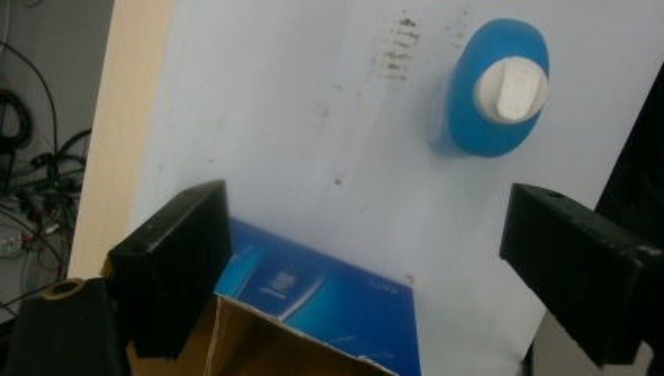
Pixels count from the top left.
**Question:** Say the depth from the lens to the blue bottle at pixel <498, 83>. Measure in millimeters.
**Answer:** 167mm from the camera.

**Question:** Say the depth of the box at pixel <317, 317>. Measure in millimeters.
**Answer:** 262mm from the camera.

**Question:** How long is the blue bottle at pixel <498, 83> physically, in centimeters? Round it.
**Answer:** close to 8cm

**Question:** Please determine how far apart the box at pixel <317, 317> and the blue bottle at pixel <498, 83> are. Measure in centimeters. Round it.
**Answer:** Roughly 20cm in a straight line.

